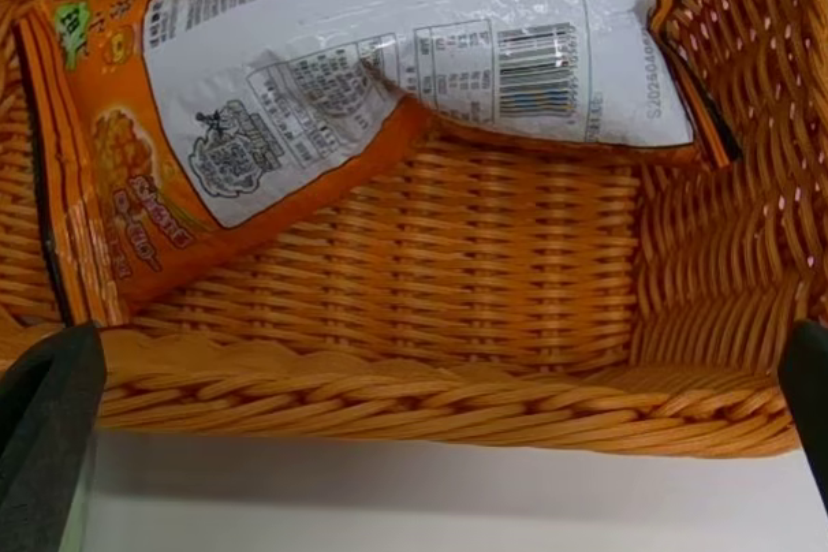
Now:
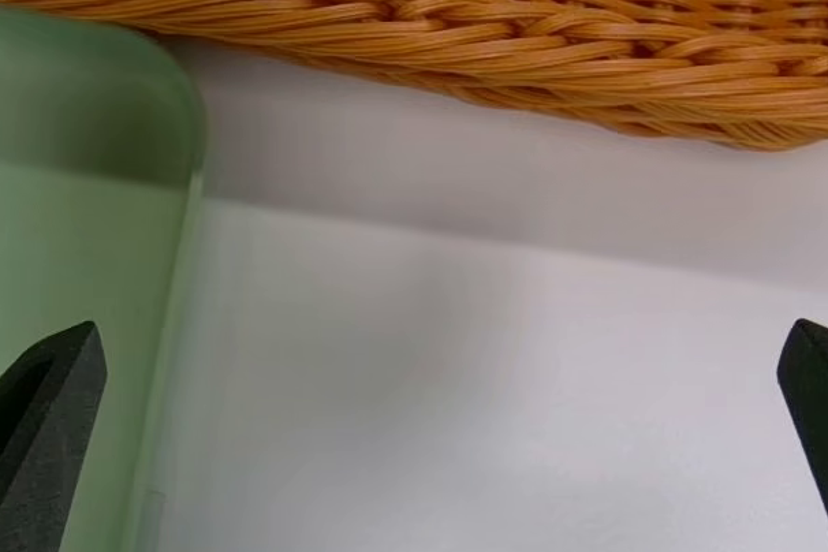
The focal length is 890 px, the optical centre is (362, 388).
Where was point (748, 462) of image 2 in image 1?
out of view
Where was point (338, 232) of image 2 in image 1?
[215, 512]
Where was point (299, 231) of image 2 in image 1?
[181, 514]
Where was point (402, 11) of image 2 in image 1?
[204, 393]
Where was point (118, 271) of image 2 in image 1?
out of view
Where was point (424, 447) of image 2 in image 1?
out of view
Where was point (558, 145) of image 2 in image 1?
hidden
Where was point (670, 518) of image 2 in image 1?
out of view
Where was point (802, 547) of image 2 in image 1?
out of view
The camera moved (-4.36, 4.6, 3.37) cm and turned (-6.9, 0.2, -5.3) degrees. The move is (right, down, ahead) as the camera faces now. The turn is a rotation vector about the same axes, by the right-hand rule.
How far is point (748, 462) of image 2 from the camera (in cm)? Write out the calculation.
In image 1: out of view, so can't triangulate
Depth ≈ 25.4 cm
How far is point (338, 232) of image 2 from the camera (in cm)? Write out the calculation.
In image 1: (215, 512)
Lens distortion: small
Without the rotation = (215, 512) rotated by (6.9, -0.2, 5.3) degrees = (207, 390)
Disparity in y = 390 − 232 = 158 px
Pixels from centre = 390 − 388 = 2 px
Depth = (focal length × move down − pixels from centre × move ahead) ÷ disparity = (890 × 4.6 − 2 × 3.37) ÷ 158 = (4094 − 6.74) ÷ 158 = 4087.26 ÷ 158 = 25.9 cm
